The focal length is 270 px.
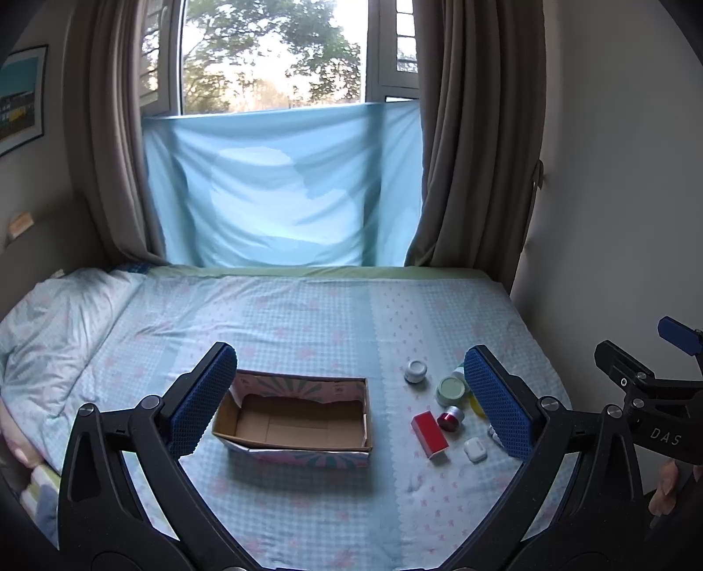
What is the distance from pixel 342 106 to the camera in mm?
933

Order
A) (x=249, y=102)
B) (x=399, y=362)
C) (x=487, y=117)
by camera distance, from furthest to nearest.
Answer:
1. (x=249, y=102)
2. (x=487, y=117)
3. (x=399, y=362)

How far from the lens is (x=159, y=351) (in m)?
0.668

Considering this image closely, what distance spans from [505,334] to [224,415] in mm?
822

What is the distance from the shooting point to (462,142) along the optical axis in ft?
2.581

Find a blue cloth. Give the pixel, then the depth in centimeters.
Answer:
[281, 188], 111.0 centimeters

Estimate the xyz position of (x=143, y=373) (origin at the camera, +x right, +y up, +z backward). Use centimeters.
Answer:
(-62.6, -31.6, -59.0)

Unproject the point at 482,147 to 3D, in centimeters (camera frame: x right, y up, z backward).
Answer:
(46.7, 43.1, -81.6)

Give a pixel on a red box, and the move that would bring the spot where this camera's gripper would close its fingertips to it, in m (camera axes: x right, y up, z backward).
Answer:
[429, 432], offset (0.169, -0.319, -0.358)

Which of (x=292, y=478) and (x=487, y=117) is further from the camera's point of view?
(x=487, y=117)

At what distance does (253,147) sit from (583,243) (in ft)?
4.234

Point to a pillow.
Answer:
(57, 325)

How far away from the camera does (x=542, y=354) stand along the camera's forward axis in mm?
663

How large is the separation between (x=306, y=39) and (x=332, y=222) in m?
0.840

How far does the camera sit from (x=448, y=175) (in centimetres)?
86.9

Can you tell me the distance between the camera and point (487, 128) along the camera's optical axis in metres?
0.772

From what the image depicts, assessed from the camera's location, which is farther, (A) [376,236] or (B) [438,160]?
(A) [376,236]

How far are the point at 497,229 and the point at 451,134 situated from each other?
0.463 meters

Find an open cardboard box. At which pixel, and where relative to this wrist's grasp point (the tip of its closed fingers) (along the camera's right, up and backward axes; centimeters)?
(298, 417), offset (-12.2, -31.0, -42.0)

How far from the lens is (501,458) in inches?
16.77

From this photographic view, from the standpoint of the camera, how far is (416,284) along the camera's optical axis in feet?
3.165
